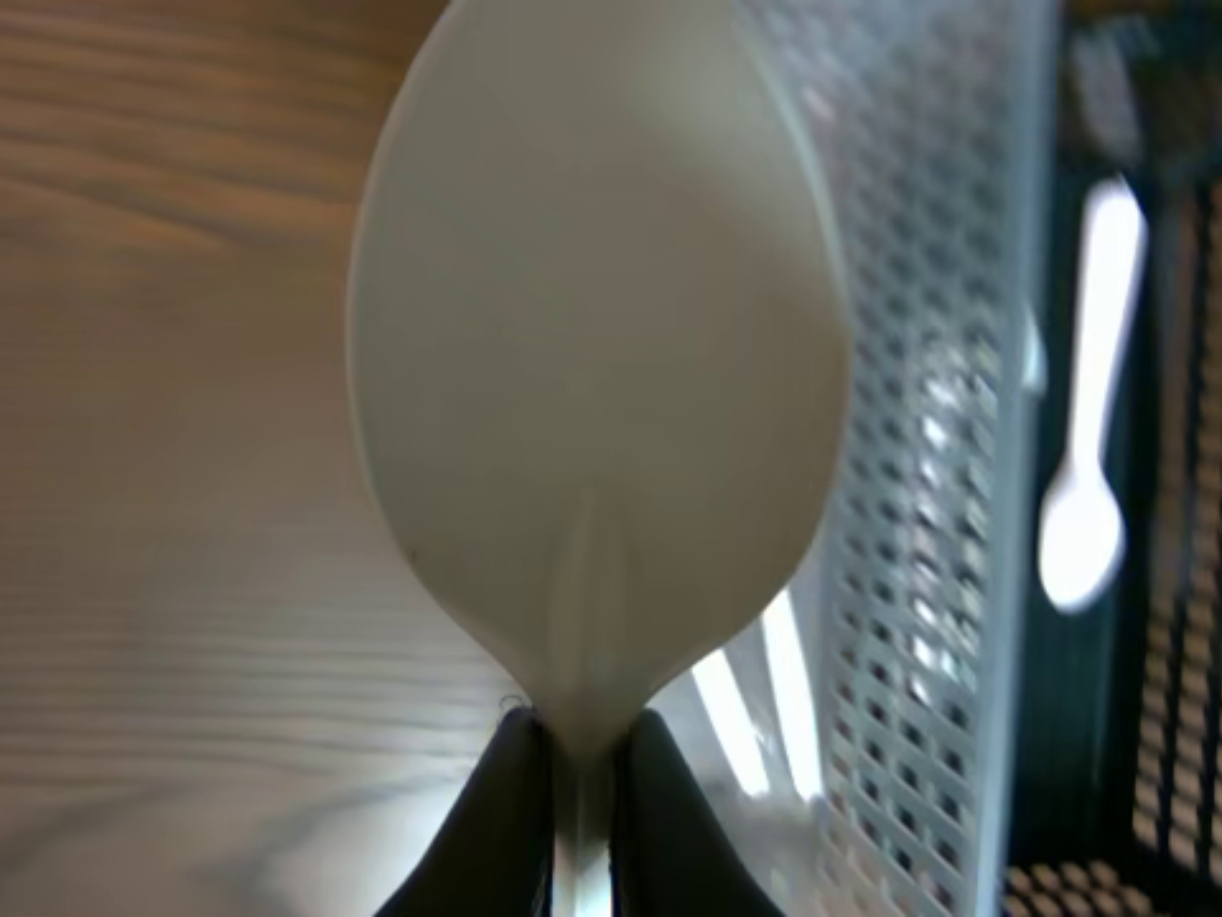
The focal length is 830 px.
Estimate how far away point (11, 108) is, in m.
0.26
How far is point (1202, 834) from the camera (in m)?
0.29
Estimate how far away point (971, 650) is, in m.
0.23
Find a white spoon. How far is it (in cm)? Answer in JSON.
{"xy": [1080, 531], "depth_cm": 31.9}
